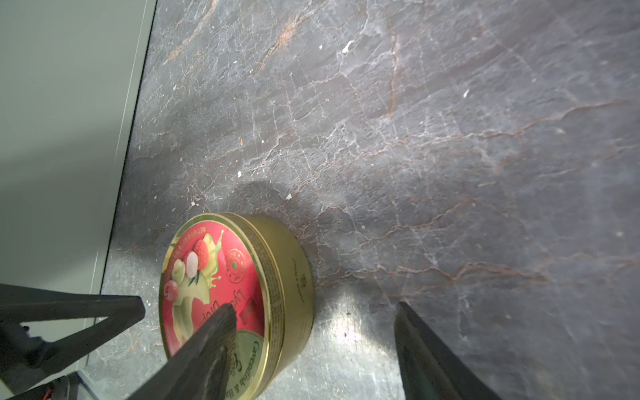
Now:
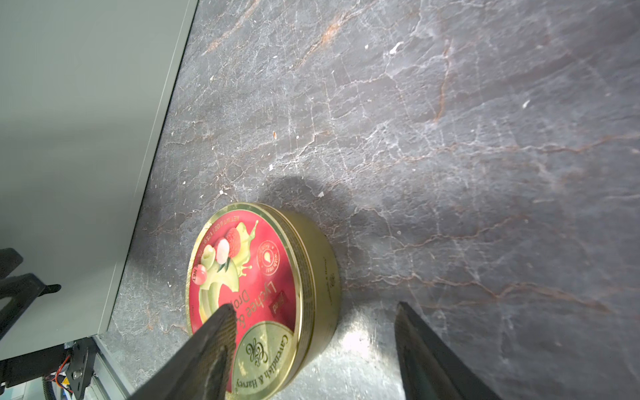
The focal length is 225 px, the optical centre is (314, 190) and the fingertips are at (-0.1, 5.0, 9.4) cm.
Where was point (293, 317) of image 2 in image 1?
[262, 323]
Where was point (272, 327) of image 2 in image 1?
[244, 335]
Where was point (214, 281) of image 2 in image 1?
[186, 296]
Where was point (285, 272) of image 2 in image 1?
[252, 278]
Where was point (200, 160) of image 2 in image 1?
[170, 173]
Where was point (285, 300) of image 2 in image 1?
[254, 307]
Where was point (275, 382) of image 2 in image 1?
[250, 389]
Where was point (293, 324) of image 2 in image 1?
[263, 330]
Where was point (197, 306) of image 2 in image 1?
[171, 323]
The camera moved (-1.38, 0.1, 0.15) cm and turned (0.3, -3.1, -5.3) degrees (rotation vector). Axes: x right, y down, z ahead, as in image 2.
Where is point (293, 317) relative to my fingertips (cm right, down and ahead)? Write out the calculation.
In image 1: (262, 323)
Lens distortion: small
Corrected for the turn = (262, 323) rotated by (-0.3, 3.1, 5.3) degrees = (263, 318)
Parallax in x = 263 - 293 = -30 px
Pixels from centre = 263 - 314 = -51 px
Depth = (focal length * move right - pixels from centre * move ahead) / parallax = (225 * (-1.38) - (-51) * 0.15) / (-30) = (-310.5 - (-7.65)) / (-30) = -302.85 / (-30) = 10.1 cm
Right of the camera ≈ -0.9 cm
Down from the camera ≈ 5.4 cm
Offset = (right, down, depth) - fingertips = (-0.9, 5.4, 10.1) - (-0.1, 5.0, 9.4) = (-0.8, 0.4, 0.7) cm
If I closed now, would that point be between the fingertips? yes
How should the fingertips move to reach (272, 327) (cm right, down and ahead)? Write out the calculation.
In image 1: (244, 335)
Lens distortion: small
Corrected for the turn = (244, 335) rotated by (-0.3, 3.1, 5.3) degrees = (244, 328)
Parallax in x = 244 - 272 = -28 px
Pixels from centre = 244 - 314 = -70 px
Depth = (focal length * move right - pixels from centre * move ahead) / parallax = (225 * (-1.38) - (-70) * 0.15) / (-28) = (-310.5 - (-10.5)) / (-28) = -300 / (-28) = 10.7 cm
Right of the camera ≈ -2.0 cm
Down from the camera ≈ 6.1 cm
Offset = (right, down, depth) - fingertips = (-2.0, 6.1, 10.7) - (-0.1, 5.0, 9.4) = (-1.9, 1.1, 1.3) cm
If I closed now, would that point be between the fingertips? maybe
